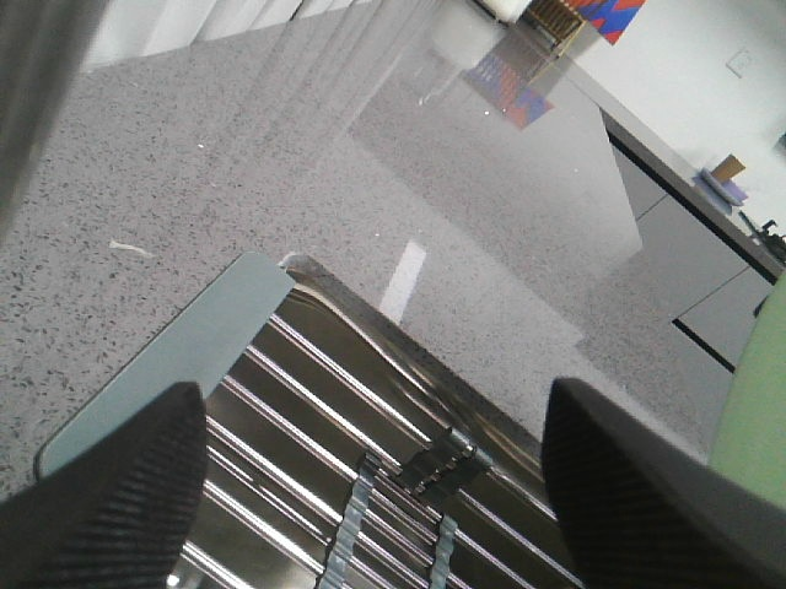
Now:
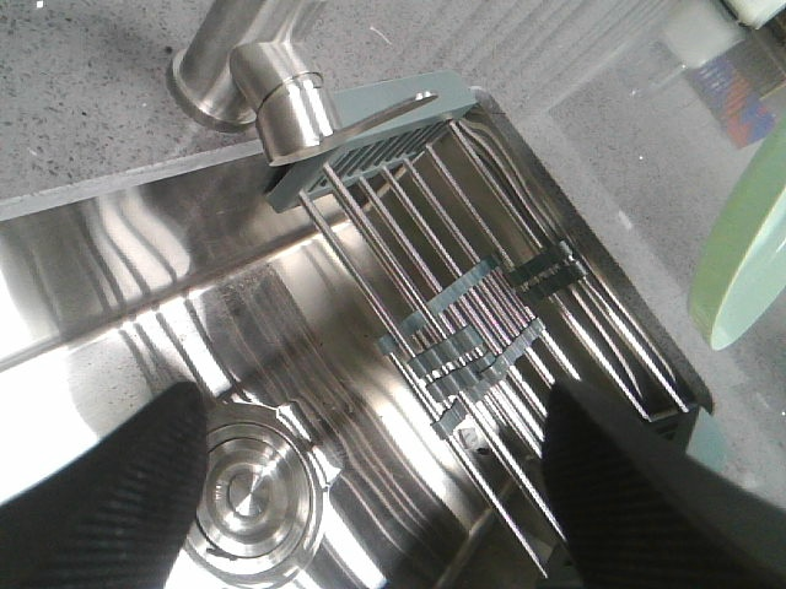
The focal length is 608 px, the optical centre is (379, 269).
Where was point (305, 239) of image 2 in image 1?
hidden
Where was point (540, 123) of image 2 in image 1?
[377, 262]
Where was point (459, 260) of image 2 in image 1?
[332, 489]
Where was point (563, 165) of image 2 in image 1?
[419, 311]
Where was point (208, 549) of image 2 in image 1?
out of view
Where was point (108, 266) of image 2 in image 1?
out of view
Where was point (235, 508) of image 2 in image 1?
out of view
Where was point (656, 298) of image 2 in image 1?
hidden
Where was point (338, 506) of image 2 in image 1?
out of view
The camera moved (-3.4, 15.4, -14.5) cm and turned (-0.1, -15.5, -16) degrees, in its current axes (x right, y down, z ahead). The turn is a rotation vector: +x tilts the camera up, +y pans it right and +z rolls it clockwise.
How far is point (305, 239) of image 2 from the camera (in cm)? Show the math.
Match in image 1: hidden, so can't triangulate
Estimated depth ≈ 57.5 cm
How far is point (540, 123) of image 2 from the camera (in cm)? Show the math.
Match in image 1: (377, 262)
Lens distortion: small
With the camera's turn undone = (377, 262) rotated by (0.1, 15.5, 16) degrees = (546, 284)
Shift in y = 284 − 123 = 161 px
Pixels from centre = 284 − 269 = 15 px
Depth = (focal length × move down − pixels from centre × move ahead) ÷ shift = (608 × 15.4 − 15 × (-14.5)) ÷ 161 = (9363.2 − (-217.5)) ÷ 161 = 9580.7 ÷ 161 = 59.5 cm
